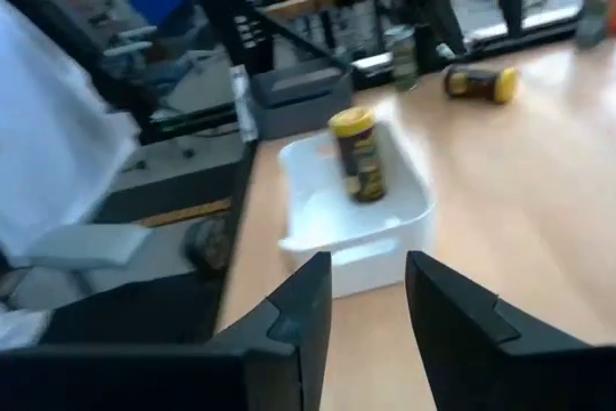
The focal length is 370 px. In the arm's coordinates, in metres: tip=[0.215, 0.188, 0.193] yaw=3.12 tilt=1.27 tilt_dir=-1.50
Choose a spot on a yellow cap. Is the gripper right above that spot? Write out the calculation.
Yellow cap: pixel (354, 120)
Spot straight below the gripper: below the picture
Gap right in the picture ≈ -0.020 m
Gap up in the picture ≈ 0.296 m
Picture right, in the arm's axes = (cos(yaw), sin(yaw)) = (cos(3.12), sin(3.12)) = (-1.000, 0.022)
Picture up, in the arm's axes = (-sin(yaw), cos(yaw)) = (-0.022, -1.000)
Move = gap right × picture right + gap up × picture up = -0.020 × (-1.000, 0.022) + 0.296 × (-0.022, -1.000) = (0.013, -0.296) m
Goal = tip + move = (0.215, 0.188) + (0.013, -0.296) = (0.228, -0.108) m
Length of the move = √(0.013² + (-0.296)²) = 0.296 m
Lined up (within 0.02 m)? 0.296 ≥ 0.02, so no
